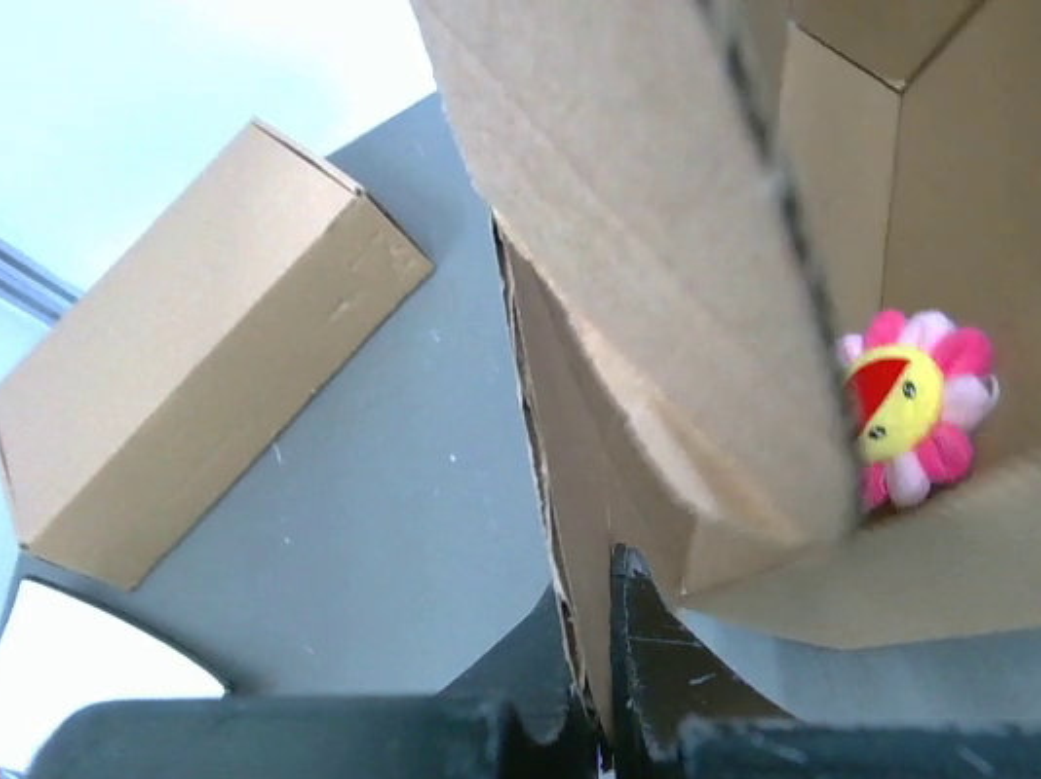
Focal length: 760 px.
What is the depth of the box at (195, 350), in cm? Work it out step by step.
Actual size: about 25.9 cm
Opposite edges: (17, 536), (356, 183)
Size in the image = sqrt((356 - 17)^2 + (536 - 183)^2) = 489 px
Distance from the camera = focal length * actual size / size in the image = 760 * 25.9 / 489 = 40.3 cm
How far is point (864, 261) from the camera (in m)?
0.305
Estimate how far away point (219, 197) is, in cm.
47.6
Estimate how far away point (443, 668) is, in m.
0.317
